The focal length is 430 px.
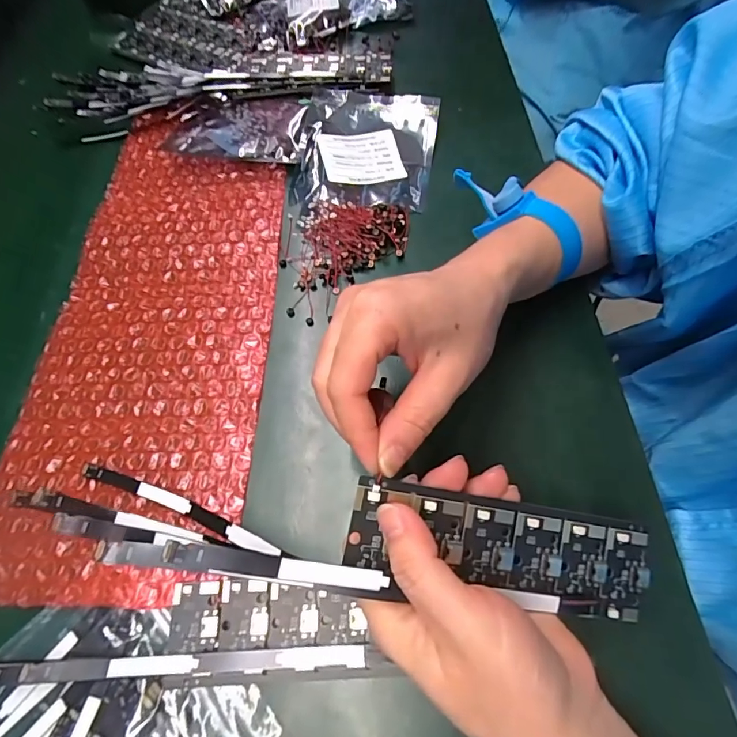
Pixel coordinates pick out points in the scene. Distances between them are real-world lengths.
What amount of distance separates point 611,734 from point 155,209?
0.37 meters

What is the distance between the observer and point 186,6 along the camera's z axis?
42.2cm

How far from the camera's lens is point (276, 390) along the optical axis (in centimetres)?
25.6

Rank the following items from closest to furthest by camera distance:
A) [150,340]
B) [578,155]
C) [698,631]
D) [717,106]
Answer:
[717,106] → [698,631] → [578,155] → [150,340]

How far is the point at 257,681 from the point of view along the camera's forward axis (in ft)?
0.65

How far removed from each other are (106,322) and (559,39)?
0.73 meters

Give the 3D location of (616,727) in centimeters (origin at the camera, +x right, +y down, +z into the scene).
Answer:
(8.3, 11.9, 15.1)

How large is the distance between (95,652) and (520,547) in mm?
194

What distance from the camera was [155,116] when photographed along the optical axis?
360 mm

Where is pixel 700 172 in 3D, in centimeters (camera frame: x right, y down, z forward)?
(14.3, -8.4, 17.6)

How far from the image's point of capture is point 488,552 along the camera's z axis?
172 mm

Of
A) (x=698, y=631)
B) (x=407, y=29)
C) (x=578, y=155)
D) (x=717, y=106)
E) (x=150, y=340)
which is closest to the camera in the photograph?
(x=717, y=106)

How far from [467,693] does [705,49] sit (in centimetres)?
27.0

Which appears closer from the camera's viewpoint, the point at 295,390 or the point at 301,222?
the point at 295,390

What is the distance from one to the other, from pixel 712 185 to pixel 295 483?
237mm

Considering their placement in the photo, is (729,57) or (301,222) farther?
(301,222)

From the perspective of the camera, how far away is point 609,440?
0.23 meters

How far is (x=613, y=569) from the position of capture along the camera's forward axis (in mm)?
186

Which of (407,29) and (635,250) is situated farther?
(407,29)

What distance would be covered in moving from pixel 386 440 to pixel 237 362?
134 millimetres

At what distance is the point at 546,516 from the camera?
0.585ft

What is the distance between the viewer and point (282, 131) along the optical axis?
0.32 meters

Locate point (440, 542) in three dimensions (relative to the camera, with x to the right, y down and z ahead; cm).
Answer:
(2.7, 6.5, 16.6)
